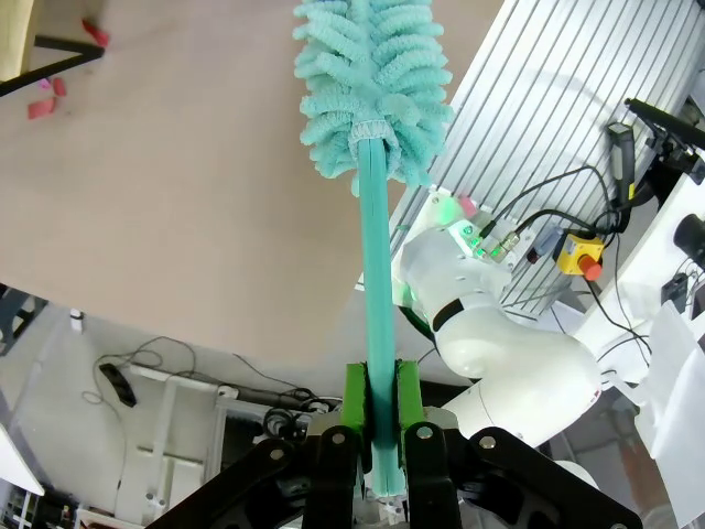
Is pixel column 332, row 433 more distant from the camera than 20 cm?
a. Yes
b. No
b
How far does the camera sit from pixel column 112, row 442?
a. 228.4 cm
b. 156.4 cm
a
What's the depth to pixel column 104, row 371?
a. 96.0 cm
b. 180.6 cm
b
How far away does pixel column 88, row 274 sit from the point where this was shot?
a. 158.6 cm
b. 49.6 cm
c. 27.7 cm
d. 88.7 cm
b
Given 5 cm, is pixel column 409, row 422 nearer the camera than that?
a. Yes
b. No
b
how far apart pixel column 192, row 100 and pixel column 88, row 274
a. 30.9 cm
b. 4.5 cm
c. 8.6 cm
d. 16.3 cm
a
